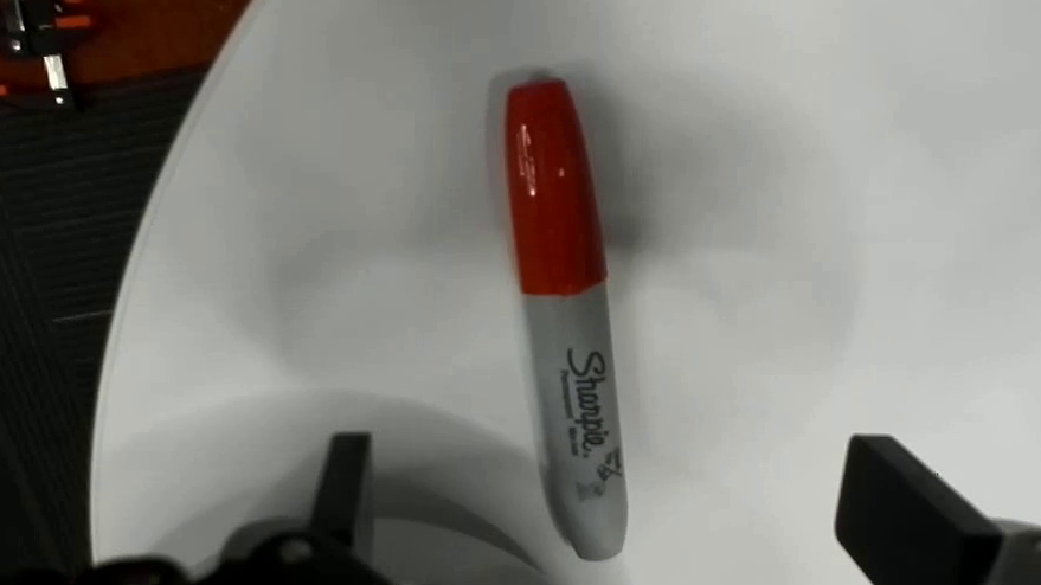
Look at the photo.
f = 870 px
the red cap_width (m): 0.020
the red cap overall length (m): 0.052
